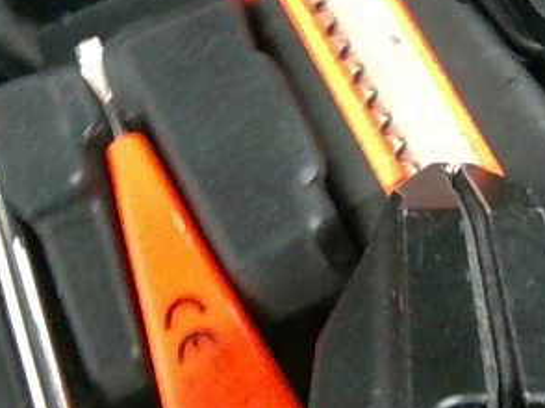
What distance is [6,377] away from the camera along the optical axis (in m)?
0.11

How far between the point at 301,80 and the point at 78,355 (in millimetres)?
53

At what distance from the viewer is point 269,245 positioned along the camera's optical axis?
0.10 meters

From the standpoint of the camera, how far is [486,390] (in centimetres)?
5.9

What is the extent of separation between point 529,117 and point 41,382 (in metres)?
0.08

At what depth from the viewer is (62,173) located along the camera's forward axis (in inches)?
4.46

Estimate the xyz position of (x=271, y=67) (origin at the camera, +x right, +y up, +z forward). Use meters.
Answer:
(0.000, 0.021, 0.113)

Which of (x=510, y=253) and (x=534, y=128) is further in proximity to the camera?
(x=534, y=128)

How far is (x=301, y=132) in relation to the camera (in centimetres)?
10.9

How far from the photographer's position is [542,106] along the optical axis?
0.10m

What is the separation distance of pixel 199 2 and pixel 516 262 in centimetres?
7.8

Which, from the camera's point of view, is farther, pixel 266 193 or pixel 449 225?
pixel 266 193

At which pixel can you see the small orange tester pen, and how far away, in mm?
[193, 338], 106 mm

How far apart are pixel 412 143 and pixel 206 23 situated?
0.04 metres

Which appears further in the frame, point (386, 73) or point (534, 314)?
point (386, 73)

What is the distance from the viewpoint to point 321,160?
4.32 inches

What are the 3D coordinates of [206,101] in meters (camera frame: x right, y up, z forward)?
(-0.010, 0.016, 0.113)

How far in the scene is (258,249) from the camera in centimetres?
10.5
